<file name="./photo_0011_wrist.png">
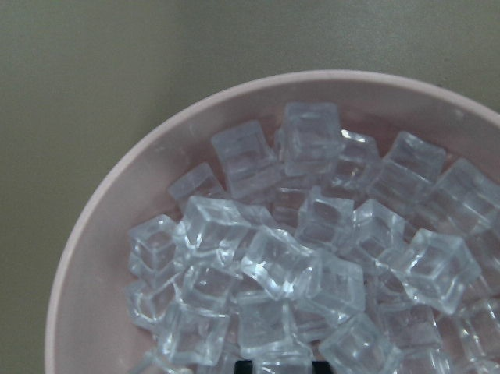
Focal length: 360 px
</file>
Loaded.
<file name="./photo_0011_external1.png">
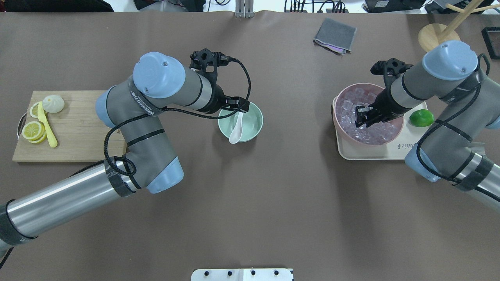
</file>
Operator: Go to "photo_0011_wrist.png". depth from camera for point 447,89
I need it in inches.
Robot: 8.3
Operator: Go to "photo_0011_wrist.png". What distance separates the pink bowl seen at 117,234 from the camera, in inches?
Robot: 6.0
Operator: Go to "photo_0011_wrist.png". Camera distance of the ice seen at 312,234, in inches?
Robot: 6.3
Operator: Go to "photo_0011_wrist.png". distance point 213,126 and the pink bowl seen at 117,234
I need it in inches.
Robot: 2.4
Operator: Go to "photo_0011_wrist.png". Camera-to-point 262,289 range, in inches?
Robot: 6.2
